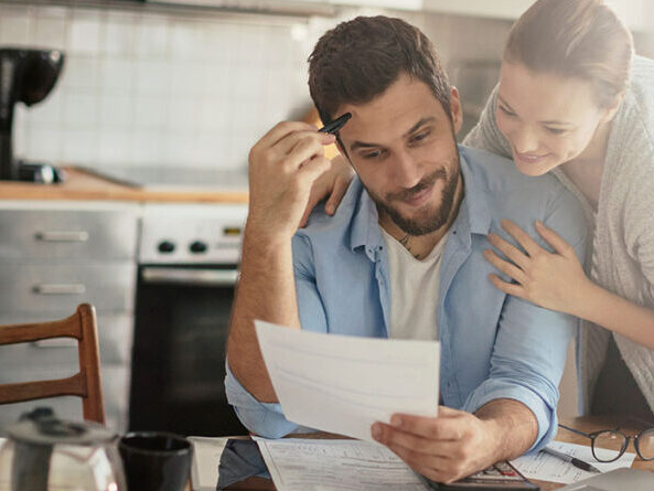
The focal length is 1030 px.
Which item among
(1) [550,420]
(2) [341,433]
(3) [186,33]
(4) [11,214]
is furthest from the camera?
(3) [186,33]

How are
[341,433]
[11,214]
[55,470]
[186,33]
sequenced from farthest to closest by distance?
[186,33] > [11,214] > [341,433] > [55,470]

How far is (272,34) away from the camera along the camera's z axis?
357 cm

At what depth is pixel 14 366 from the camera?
284 cm

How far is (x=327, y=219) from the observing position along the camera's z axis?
1.72 metres

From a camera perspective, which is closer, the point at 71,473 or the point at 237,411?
the point at 71,473

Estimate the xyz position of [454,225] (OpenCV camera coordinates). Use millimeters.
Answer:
(208, -32, 1669)

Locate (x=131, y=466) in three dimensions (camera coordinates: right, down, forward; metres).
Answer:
(-0.19, 0.22, 1.03)

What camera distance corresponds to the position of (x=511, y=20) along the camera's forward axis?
3.63 metres

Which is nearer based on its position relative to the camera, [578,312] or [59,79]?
[578,312]

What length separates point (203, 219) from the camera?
9.80ft

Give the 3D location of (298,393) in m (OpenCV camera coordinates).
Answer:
(-0.03, 0.18, 1.22)

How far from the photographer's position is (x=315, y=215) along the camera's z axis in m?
1.74

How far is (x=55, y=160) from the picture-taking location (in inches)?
133

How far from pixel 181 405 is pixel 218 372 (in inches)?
5.7

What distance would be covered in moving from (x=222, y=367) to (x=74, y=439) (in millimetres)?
2192

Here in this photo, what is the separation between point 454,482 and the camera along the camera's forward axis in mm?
1218

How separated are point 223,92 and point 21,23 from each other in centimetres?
69

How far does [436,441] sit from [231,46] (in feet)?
8.30

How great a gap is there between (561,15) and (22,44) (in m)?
2.28

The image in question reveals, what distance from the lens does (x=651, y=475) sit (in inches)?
52.7

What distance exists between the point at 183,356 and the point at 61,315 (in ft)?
1.27

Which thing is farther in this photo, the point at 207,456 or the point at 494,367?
the point at 494,367
